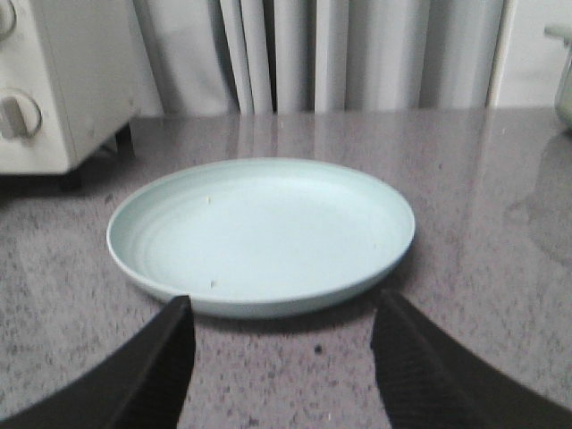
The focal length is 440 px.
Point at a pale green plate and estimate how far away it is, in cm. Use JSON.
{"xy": [266, 237], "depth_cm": 31.2}
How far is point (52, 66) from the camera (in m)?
0.331
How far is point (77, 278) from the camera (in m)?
0.276
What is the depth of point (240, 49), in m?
0.627
